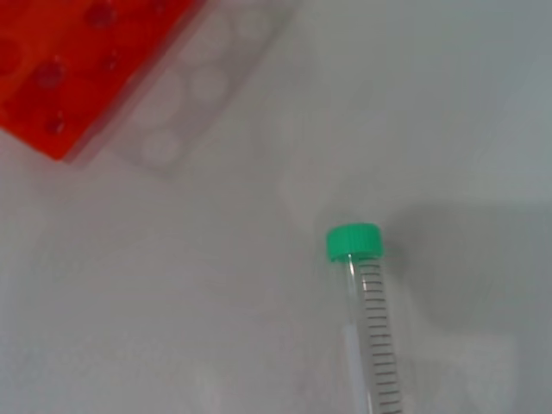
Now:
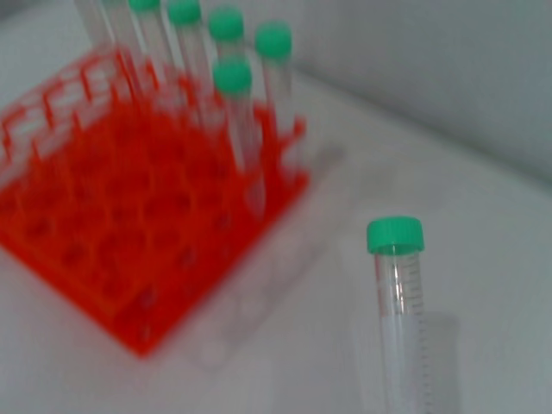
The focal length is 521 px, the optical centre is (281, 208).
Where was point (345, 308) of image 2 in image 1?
[346, 98]
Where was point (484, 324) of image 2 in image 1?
[520, 113]
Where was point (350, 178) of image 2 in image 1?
out of view
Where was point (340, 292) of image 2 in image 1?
[338, 77]
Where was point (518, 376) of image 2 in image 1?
out of view
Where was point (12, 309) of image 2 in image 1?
out of view
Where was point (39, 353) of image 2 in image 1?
out of view
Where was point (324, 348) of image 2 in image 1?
[322, 152]
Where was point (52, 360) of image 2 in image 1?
out of view
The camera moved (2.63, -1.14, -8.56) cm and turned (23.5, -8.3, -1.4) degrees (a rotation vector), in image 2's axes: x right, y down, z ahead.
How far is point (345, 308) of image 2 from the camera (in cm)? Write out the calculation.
Same point in image 1: (346, 98)
Lens distortion: small
Without the rotation = (346, 98) rotated by (-23.5, 8.3, 1.4) degrees = (426, 318)
Parallax in x = 426 - 345 = 81 px
Pixels from centre = 426 - 281 = 145 px
Depth = (focal length * move right - pixels from centre * move ahead) / parallax = (521 * 2.63 - 145 * (-8.56)) / 81 = (1370.23 - (-1241.2)) / 81 = 2611.43 / 81 = 32.2 cm
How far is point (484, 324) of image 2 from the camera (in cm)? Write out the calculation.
Same point in image 1: (520, 113)
Lens distortion: small
Without the rotation = (520, 113) rotated by (-23.5, 8.3, 1.4) degrees = (623, 339)
Parallax in x = 623 - 484 = 139 px
Pixels from centre = 623 - 281 = 342 px
Depth = (focal length * move right - pixels from centre * move ahead) / parallax = (521 * 2.63 - 342 * (-8.56)) / 139 = (1370.23 - (-2927.52)) / 139 = 4297.75 / 139 = 30.9 cm
